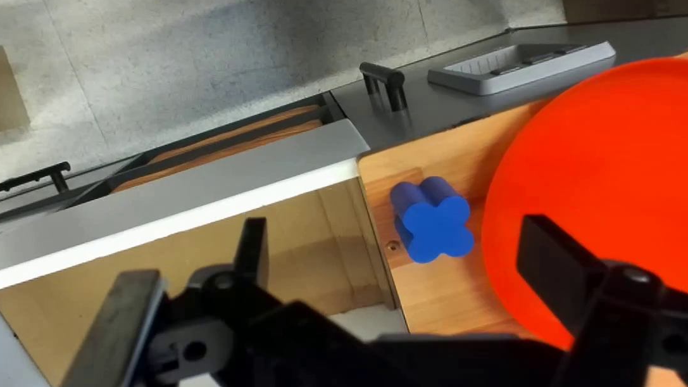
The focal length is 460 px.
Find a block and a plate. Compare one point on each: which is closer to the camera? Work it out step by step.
Block: pixel (437, 225), depth ≈ 26.2 cm
Plate: pixel (626, 163), depth ≈ 29.7 cm
Depths: 26.2 < 29.7
Closer: block
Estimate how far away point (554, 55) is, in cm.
40.1
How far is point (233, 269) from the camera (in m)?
0.122
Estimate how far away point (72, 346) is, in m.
0.426
